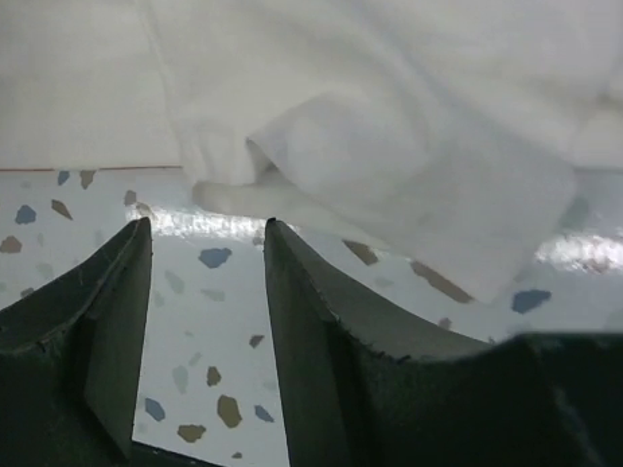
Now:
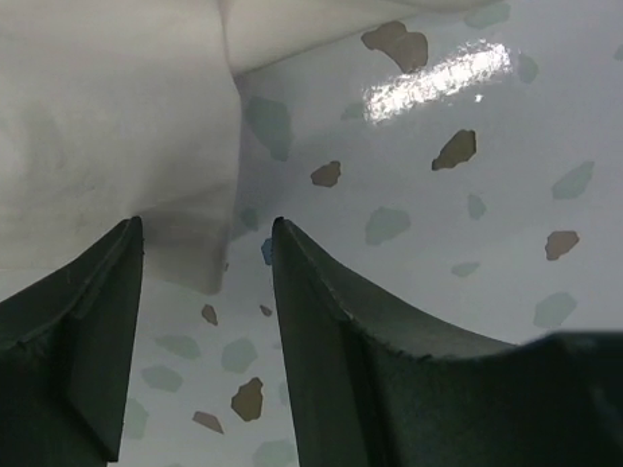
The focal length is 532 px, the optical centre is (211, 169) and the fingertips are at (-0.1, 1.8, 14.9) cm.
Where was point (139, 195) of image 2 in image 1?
[473, 218]
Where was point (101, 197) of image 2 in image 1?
[450, 208]
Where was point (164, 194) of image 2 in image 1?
[491, 223]
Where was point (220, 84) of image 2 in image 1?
[563, 169]
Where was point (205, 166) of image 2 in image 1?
[528, 216]
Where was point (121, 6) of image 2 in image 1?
[512, 91]
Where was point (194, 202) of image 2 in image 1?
[507, 241]
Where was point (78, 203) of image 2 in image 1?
[433, 206]
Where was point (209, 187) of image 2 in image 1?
[522, 231]
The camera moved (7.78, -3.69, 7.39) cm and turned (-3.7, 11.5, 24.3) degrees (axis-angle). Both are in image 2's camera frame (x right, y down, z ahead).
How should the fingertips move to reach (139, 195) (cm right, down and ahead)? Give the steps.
In image 1: (473, 218)
Lens distortion: small
Without the rotation = (473, 218) rotated by (3.7, -11.5, -24.3) degrees = (344, 99)
Parallax in x = 344 - 139 = 205 px
Pixels from centre = 344 - 211 = 133 px
Depth = (focal length * move right - pixels from centre * move ahead) / parallax = (532 * 7.78 - 133 * 7.39) / 205 = (4138.96 - 982.87) / 205 = 3156.09 / 205 = 15.4 cm
Right of the camera = (x - centre x) * depth / focal length = (139 - 211) * 15.4 / 532 = -2.1 cm
Down from the camera = (y - centre y) * depth / focal length = (195 - 169) * 15.4 / 532 = 0.8 cm
Offset = (right, down, depth) - fingertips = (-2.1, 0.8, 15.4) - (-0.1, 1.8, 14.9) = (-2.0, -1.0, 0.5) cm
Between the fingers? maybe
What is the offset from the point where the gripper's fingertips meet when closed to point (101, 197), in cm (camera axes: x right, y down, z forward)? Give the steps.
In image 1: (450, 208)
Lens distortion: small
Without the rotation = (450, 208) rotated by (3.7, -11.5, -24.3) degrees = (322, 99)
Parallax in x = 322 - 101 = 221 px
Pixels from centre = 322 - 211 = 111 px
Depth = (focal length * move right - pixels from centre * move ahead) / parallax = (532 * 7.78 - 111 * 7.39) / 221 = (4138.96 - 820.29) / 221 = 3318.67 / 221 = 15.0 cm
Right of the camera = (x - centre x) * depth / focal length = (101 - 211) * 15.0 / 532 = -3.1 cm
Down from the camera = (y - centre y) * depth / focal length = (197 - 169) * 15.0 / 532 = 0.8 cm
Offset = (right, down, depth) - fingertips = (-3.1, 0.8, 15.0) - (-0.1, 1.8, 14.9) = (-3.0, -1.0, 0.1) cm
Between the fingers? maybe
